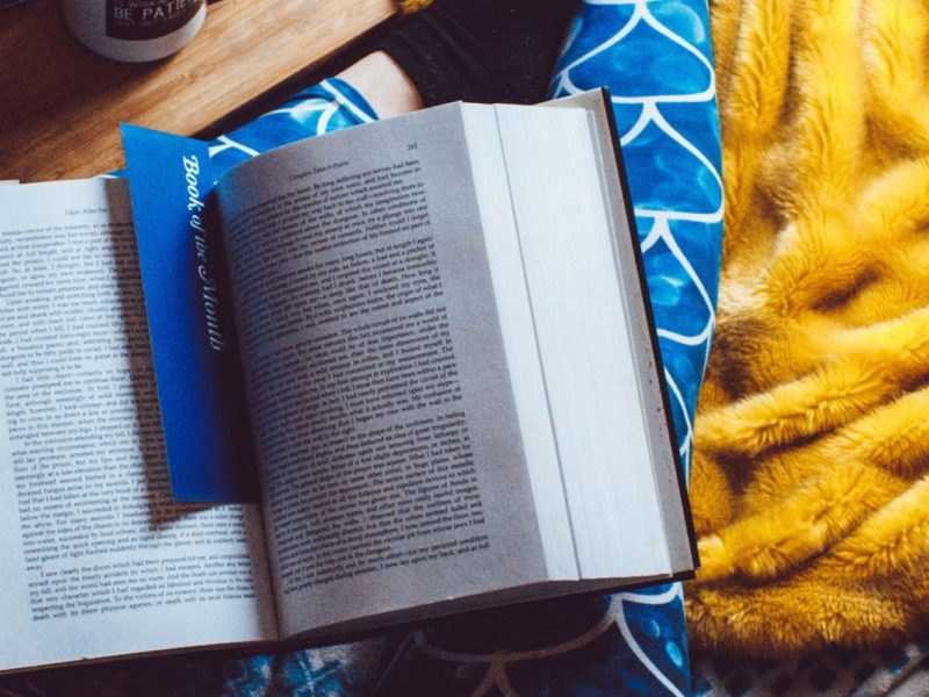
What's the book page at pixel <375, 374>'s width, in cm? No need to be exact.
12
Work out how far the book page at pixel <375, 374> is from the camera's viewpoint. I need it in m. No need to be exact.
0.74
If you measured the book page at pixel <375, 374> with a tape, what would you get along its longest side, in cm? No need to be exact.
22
